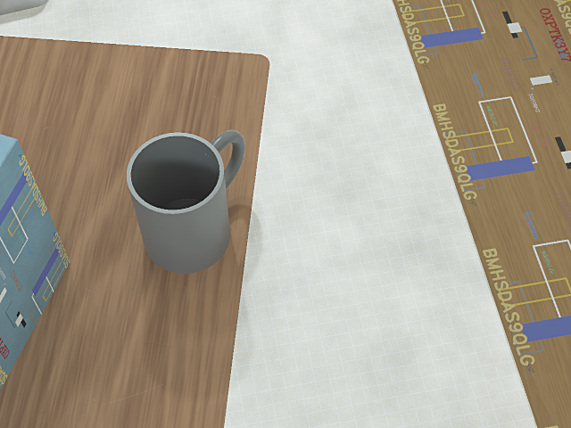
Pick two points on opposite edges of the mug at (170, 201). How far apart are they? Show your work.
Real span ~ 6.8 cm
Edges: (132, 201), (227, 201)
Apparent span = 227 - 132 = 95 px
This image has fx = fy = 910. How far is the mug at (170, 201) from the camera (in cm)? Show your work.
Distance = focal length * real span / apparent span = 910 * 6.8 / 95 = 65.1 cm
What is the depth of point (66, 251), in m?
0.705
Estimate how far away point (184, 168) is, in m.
0.688
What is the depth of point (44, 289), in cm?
66.8
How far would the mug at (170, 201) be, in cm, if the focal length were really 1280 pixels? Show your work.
Distance = focal length * real span / apparent span = 1280 * 6.8 / 95 = 91.6 cm
